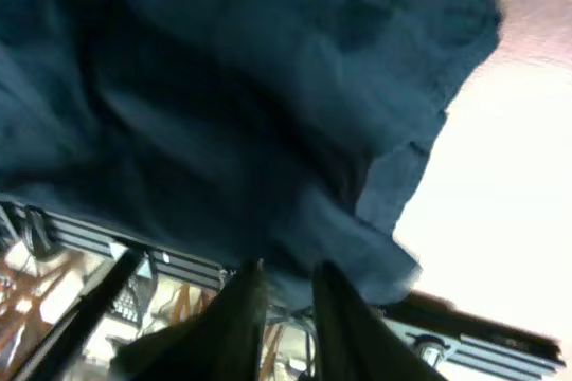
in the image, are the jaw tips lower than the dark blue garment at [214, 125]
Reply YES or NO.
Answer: YES.
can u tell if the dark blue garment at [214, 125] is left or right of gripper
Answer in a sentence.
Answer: To grasp the dark blue garment, the jaws have to slide left.
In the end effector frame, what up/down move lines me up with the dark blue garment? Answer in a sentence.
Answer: The up/down offset of the dark blue garment from the tool axis, in the gripper's own frame, is 2.1 cm up.
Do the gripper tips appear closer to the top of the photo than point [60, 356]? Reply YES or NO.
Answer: YES.
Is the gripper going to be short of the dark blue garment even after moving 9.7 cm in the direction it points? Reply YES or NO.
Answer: YES
